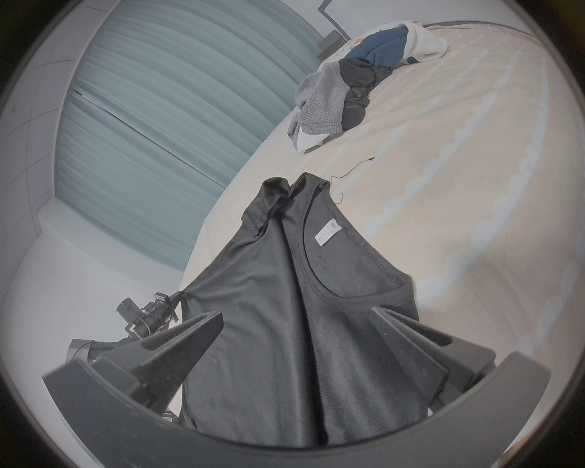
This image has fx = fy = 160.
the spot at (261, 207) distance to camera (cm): 25.5
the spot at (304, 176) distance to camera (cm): 25.3
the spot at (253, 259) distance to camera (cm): 27.0
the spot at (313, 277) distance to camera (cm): 16.0
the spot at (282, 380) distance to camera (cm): 11.7
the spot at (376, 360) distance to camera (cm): 8.2
